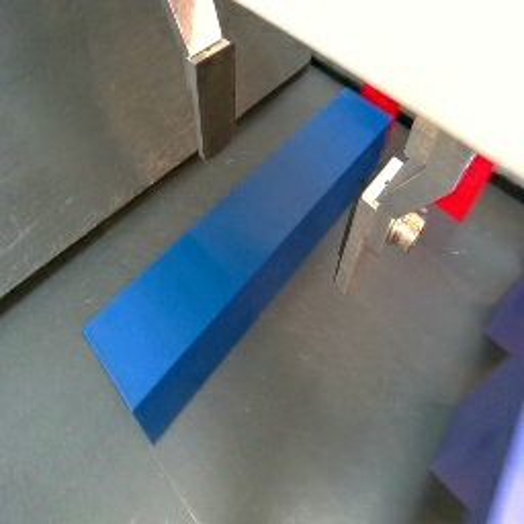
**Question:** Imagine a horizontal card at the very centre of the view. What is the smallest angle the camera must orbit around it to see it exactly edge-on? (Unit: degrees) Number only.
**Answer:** 52

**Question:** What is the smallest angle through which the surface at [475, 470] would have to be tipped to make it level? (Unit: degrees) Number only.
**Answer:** 89

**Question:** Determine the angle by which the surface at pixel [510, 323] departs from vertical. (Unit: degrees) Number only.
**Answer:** 4

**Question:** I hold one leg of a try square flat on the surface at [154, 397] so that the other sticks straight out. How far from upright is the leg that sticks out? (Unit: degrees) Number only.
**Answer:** 89

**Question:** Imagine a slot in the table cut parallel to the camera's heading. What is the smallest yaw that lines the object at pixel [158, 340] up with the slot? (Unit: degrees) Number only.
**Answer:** 39

